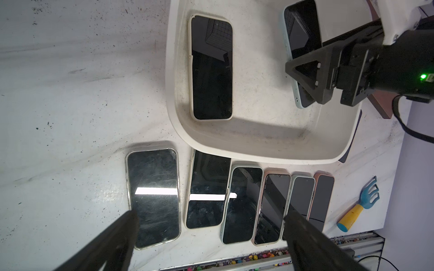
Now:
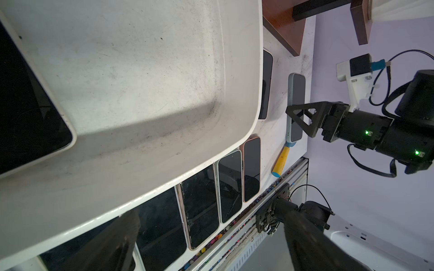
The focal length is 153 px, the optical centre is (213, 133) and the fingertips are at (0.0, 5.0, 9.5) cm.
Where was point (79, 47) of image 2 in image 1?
[248, 71]
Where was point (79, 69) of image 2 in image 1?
[244, 82]
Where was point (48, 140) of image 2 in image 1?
[222, 112]
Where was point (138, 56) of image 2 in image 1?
[271, 83]
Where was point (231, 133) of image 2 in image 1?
[319, 153]
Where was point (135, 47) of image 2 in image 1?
[271, 77]
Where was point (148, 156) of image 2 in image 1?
[258, 144]
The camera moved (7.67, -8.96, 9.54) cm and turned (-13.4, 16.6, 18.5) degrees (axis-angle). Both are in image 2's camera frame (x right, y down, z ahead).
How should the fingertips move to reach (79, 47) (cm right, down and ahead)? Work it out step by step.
Same point in image 1: (248, 71)
Lens distortion: small
Corrected for the turn = (248, 71) rotated by (13.4, -16.6, -18.5) degrees = (175, 23)
Shift in x = 175 - 79 = 96 px
Pixels from centre = 175 - 213 = -38 px
Depth = (focal length × move right - pixels from centre × move ahead) / shift = (153 × 7.67 - (-38) × 9.54) / 96 = (1173.51 - (-362.52)) / 96 = 1536.03 / 96 = 16.0 cm
Right of the camera ≈ -14.1 cm
Down from the camera ≈ -8.5 cm
From the fingertips = (right, down, depth) - fingertips = (-14.1, -8.5, 16.0) - (0.0, 5.0, 9.5) = (-14.1, -13.5, 6.5) cm
Is that point where the fingertips would close? no
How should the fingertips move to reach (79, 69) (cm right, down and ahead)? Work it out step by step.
Same point in image 1: (244, 82)
Lens distortion: small
Corrected for the turn = (244, 82) rotated by (13.4, -16.6, -18.5) degrees = (175, 38)
Shift in x = 175 - 79 = 96 px
Pixels from centre = 175 - 213 = -38 px
Depth = (focal length × move right - pixels from centre × move ahead) / shift = (153 × 7.67 - (-38) × 9.54) / 96 = (1173.51 - (-362.52)) / 96 = 1536.03 / 96 = 16.0 cm
Right of the camera ≈ -14.2 cm
Down from the camera ≈ -6.3 cm
From the fingertips = (right, down, depth) - fingertips = (-14.2, -6.3, 16.0) - (0.0, 5.0, 9.5) = (-14.2, -11.3, 6.5) cm
Is that point where the fingertips would close? no
